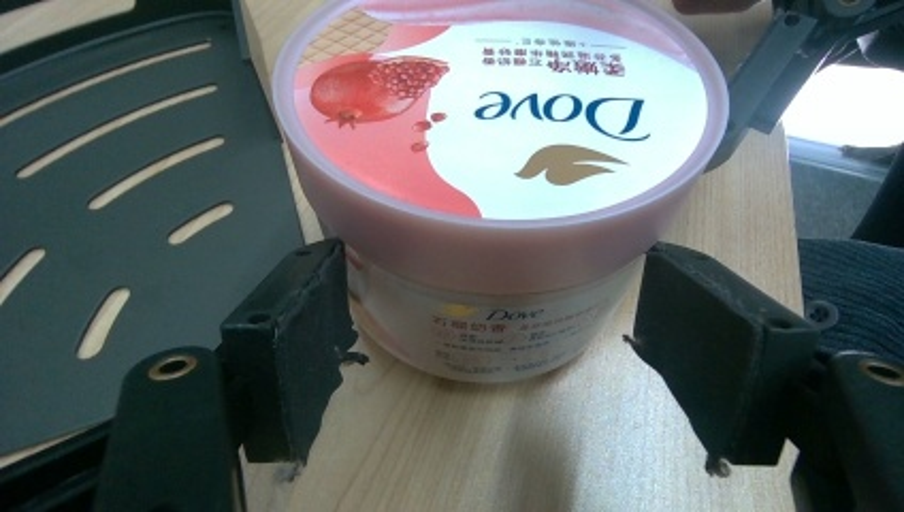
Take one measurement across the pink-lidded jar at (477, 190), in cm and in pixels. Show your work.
Physical size ≈ 6.6 cm
Endpoints: (305, 190), (687, 190)
Apparent size = 687 - 305 = 382 px
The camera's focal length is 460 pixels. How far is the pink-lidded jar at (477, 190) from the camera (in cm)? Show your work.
Depth = focal length · physical size / apparent size = 460 · 6.6 / 382 = 7.9 cm
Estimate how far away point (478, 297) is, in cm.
8.2
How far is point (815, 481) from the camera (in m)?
0.061
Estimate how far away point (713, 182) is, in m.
0.183
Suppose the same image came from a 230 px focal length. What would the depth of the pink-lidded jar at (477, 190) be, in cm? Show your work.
Depth = focal length · physical size / apparent size = 230 · 6.6 / 382 = 4.0 cm
